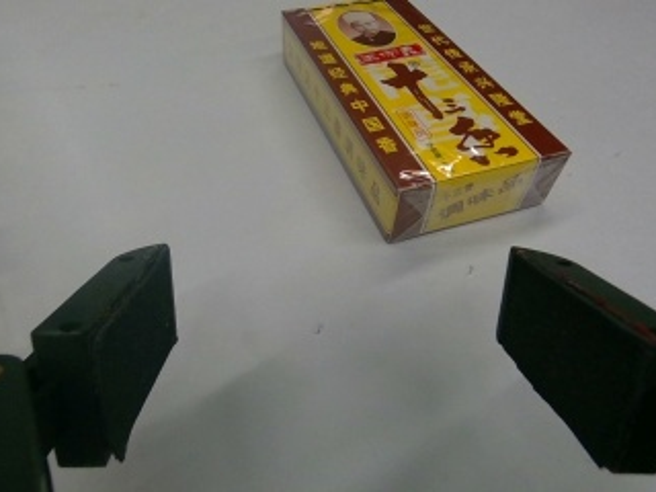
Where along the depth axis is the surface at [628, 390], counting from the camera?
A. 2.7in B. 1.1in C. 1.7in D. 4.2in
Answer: A. 2.7in
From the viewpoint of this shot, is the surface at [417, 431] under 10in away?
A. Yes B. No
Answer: A. Yes
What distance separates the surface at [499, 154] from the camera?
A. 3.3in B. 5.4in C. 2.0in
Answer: B. 5.4in
